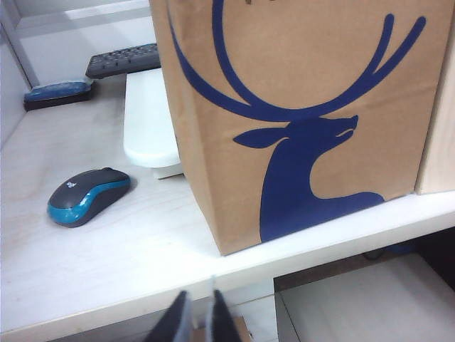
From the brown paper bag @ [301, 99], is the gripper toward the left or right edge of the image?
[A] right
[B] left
B

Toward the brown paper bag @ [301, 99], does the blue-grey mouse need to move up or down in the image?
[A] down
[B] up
B

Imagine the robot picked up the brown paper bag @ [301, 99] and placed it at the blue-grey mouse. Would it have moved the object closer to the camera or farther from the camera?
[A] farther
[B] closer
A

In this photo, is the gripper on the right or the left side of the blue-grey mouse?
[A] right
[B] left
A

